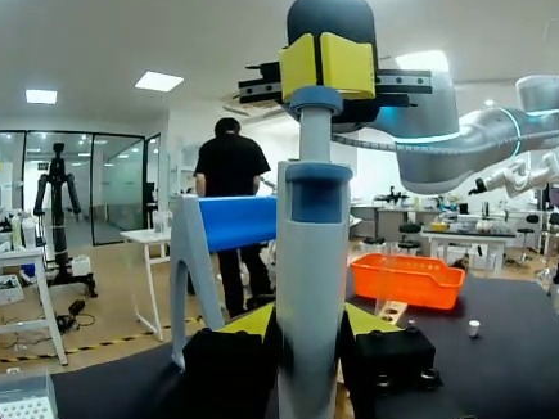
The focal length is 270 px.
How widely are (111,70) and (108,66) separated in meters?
0.114

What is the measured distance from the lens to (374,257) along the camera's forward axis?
765 millimetres

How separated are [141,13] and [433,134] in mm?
2658

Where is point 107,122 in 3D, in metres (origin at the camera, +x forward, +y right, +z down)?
(4.761, -3.716, -1.798)

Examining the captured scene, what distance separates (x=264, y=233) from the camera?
0.399 metres

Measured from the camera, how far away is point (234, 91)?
13.063 ft

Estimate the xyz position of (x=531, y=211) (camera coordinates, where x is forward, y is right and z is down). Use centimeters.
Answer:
(316.8, 425.8, 5.8)

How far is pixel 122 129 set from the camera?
16.618 feet

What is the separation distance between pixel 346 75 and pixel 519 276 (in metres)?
3.765

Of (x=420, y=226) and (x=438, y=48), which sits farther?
(x=420, y=226)

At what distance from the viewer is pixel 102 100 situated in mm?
3703

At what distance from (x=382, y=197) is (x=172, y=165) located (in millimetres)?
3822

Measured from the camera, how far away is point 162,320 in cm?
199.6

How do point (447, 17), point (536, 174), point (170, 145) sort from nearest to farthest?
point (536, 174) → point (447, 17) → point (170, 145)

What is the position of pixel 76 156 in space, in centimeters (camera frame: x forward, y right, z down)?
(432.7, -415.6, -103.7)

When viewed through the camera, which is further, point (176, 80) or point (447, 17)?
point (176, 80)

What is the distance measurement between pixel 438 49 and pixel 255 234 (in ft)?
10.211

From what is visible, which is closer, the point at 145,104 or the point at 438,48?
the point at 438,48

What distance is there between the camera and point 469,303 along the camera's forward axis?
1.716 ft

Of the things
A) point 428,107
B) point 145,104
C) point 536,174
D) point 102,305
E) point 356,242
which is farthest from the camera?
point 356,242

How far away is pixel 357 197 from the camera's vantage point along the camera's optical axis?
19.011 ft

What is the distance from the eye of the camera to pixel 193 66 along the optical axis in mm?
3001

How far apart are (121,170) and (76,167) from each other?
1061mm
